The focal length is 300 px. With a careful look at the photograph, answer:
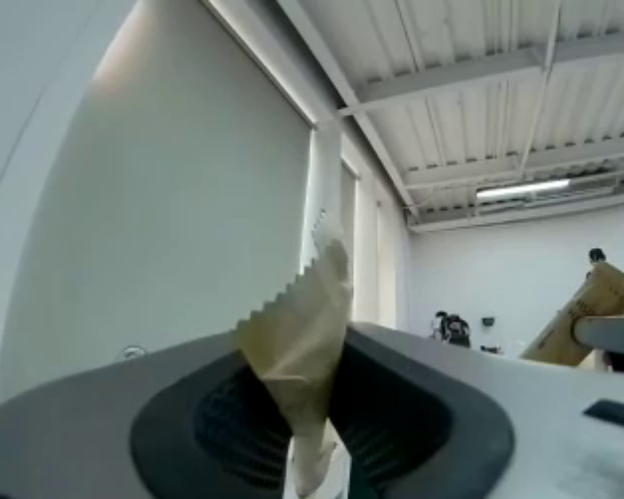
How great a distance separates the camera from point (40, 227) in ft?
2.151

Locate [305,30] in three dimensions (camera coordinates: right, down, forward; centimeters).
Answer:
(-4.4, -127.9, 146.7)

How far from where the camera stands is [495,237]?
4.409 metres

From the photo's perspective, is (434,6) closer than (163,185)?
No

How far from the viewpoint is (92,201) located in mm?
793

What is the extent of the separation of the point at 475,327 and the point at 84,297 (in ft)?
16.001

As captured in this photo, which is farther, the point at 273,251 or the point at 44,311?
the point at 273,251

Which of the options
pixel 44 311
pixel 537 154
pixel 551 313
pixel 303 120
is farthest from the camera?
pixel 551 313

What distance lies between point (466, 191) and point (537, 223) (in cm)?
134.5

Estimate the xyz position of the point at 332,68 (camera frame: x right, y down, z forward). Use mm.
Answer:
(144, -1211, 1778)

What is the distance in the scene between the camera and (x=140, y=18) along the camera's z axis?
33.37 inches

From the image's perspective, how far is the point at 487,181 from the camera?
370.4 cm

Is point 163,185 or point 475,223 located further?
point 475,223

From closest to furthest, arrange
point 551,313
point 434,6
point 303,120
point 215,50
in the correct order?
point 215,50 < point 434,6 < point 303,120 < point 551,313

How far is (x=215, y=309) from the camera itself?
1.292m

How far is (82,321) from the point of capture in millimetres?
770

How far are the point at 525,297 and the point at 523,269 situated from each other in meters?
0.422

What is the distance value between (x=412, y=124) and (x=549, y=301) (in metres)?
3.508

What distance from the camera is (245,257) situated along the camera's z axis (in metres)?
1.486

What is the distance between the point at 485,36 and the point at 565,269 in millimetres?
3930

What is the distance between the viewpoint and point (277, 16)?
143.7cm

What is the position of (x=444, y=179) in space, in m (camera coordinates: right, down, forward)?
(1.674, -0.827, 3.536)

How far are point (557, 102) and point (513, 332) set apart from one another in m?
3.338
